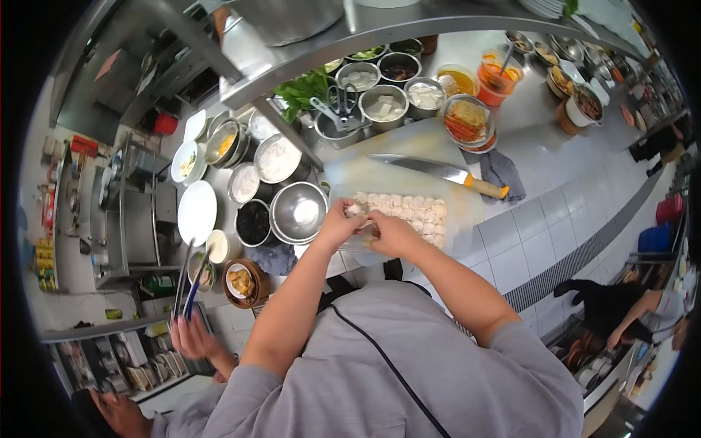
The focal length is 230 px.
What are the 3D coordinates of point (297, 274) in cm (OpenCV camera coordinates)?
(-12.1, 11.0, 40.3)

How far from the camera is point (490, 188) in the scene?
1.806 ft

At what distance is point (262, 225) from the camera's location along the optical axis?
0.586 m

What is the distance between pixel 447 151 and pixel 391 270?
944mm

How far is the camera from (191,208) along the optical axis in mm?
689

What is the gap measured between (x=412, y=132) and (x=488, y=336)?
1.875 ft

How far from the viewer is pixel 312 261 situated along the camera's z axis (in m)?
0.420

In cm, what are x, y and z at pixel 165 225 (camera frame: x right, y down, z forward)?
(-185.8, 8.4, 151.6)

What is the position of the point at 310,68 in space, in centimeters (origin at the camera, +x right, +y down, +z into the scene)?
(-7.1, -20.4, 25.5)

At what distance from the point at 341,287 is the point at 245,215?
967 millimetres

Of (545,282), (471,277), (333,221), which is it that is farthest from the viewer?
(545,282)

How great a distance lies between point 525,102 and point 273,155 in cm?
92.0

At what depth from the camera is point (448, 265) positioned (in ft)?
1.353

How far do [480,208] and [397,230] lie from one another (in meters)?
0.279

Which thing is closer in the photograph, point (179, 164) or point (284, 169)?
point (284, 169)

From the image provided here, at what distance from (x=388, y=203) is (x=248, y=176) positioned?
1.558 feet

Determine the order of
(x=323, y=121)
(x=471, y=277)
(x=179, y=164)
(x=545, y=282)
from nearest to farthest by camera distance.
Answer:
(x=471, y=277)
(x=323, y=121)
(x=179, y=164)
(x=545, y=282)

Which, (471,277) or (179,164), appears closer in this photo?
(471,277)

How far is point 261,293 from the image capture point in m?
0.622

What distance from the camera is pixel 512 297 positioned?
1.315m

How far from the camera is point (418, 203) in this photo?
57.4 cm

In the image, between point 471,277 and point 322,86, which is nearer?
point 471,277

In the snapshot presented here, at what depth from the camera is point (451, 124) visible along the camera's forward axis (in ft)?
1.825
